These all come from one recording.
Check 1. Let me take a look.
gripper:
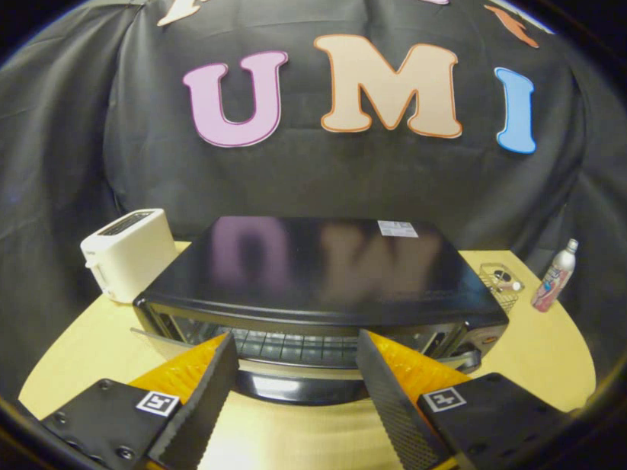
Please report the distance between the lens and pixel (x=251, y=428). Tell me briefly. The camera is 8.3 inches from pixel (x=251, y=428).
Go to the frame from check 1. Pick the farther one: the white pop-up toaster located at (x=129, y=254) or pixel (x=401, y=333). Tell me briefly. It's the white pop-up toaster located at (x=129, y=254).
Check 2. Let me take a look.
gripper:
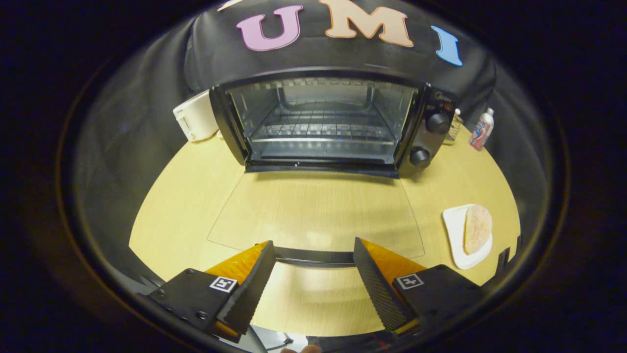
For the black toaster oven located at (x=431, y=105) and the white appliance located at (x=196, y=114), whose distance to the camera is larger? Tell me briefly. The white appliance is further.
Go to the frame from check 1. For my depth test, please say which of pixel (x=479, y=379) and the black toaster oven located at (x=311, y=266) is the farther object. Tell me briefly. The black toaster oven located at (x=311, y=266) is farther.
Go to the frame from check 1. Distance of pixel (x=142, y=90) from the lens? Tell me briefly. Its depth is about 21.6 inches.
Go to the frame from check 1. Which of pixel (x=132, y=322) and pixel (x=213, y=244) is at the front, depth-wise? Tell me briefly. Pixel (x=213, y=244).
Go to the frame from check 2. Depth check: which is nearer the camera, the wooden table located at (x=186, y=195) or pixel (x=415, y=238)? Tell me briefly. Pixel (x=415, y=238) is closer.
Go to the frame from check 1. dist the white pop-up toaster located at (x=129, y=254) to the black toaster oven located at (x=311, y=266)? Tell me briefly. approx 16.7 inches
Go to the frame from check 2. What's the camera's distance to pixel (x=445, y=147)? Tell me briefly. It's 14.4 inches away.
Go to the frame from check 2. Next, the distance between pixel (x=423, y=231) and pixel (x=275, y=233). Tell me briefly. That's roughly 9.1 inches.
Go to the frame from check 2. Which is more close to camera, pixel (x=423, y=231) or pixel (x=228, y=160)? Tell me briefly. Pixel (x=423, y=231) is closer.
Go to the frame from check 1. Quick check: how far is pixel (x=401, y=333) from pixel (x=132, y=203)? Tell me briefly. About 38.2 inches, straight-line.
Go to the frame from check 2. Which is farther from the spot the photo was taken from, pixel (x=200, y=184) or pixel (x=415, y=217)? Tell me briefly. Pixel (x=200, y=184), I'd say.
